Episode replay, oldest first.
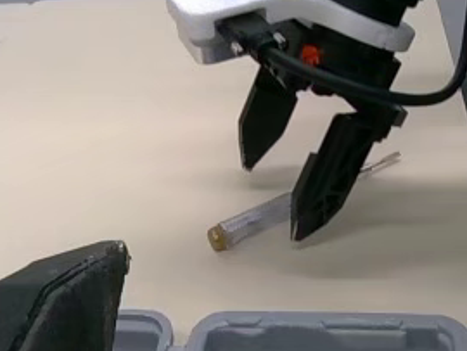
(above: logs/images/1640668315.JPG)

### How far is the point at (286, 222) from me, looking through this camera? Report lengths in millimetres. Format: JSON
{"result_mm": 371}

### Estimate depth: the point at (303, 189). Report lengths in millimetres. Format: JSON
{"result_mm": 338}

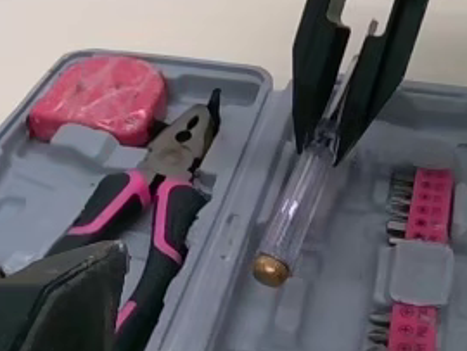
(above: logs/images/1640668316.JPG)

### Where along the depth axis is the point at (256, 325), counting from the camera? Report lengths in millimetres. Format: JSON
{"result_mm": 245}

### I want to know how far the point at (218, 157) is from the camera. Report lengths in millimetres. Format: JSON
{"result_mm": 312}

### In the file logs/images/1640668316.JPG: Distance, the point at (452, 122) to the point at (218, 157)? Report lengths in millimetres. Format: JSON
{"result_mm": 117}

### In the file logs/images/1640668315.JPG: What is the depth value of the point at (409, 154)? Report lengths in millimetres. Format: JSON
{"result_mm": 406}

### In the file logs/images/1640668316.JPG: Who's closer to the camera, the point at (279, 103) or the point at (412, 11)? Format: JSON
{"result": "point at (412, 11)"}

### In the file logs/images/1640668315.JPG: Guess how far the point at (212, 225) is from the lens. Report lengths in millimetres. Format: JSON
{"result_mm": 374}

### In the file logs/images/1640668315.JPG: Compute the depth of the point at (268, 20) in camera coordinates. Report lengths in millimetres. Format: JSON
{"result_mm": 297}

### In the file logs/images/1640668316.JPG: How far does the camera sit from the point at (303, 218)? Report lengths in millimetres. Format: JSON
{"result_mm": 252}

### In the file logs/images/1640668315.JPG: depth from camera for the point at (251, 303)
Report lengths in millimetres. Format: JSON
{"result_mm": 323}

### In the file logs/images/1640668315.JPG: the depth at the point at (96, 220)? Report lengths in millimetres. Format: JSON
{"result_mm": 391}

